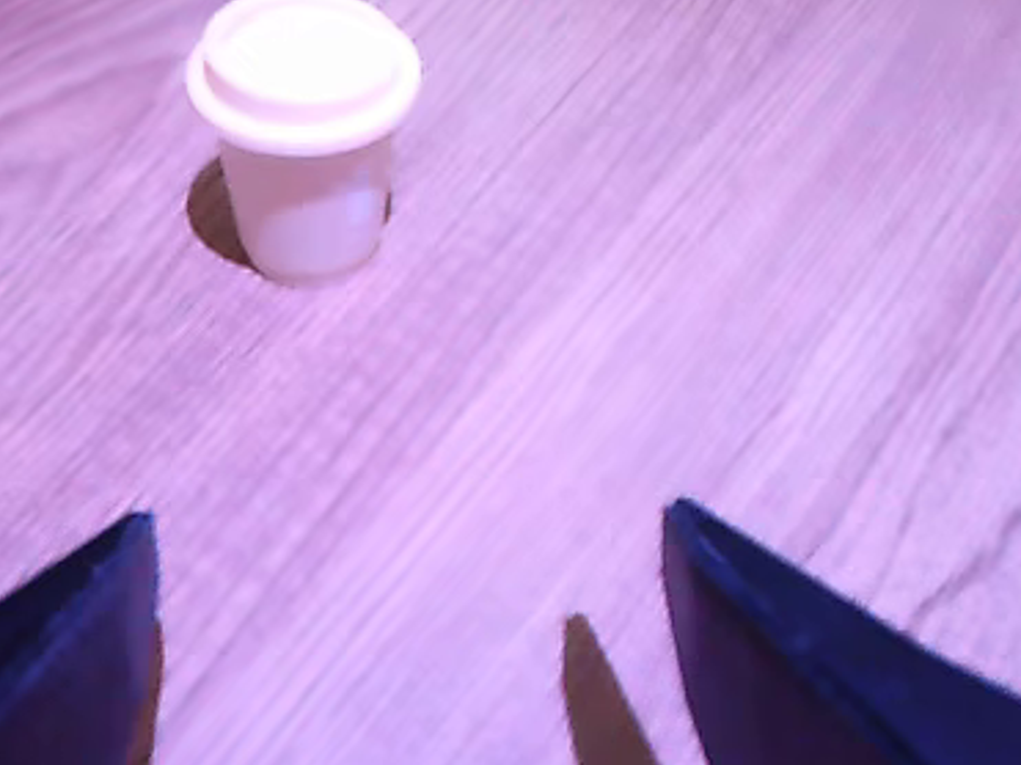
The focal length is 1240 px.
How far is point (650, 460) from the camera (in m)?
0.18
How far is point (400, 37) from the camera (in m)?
0.20
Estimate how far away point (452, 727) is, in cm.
15.6
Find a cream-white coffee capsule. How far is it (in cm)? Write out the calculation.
Position in the image: (306, 136)
Edge pixels: (199, 113), (393, 156)
Size in the image = sqrt((393 - 199)^2 + (156 - 113)^2) = 199 px
Physical size: about 3.1 cm
Depth = focal length * physical size / size in the image = 1240 * 3.1 / 199 = 19.3 cm
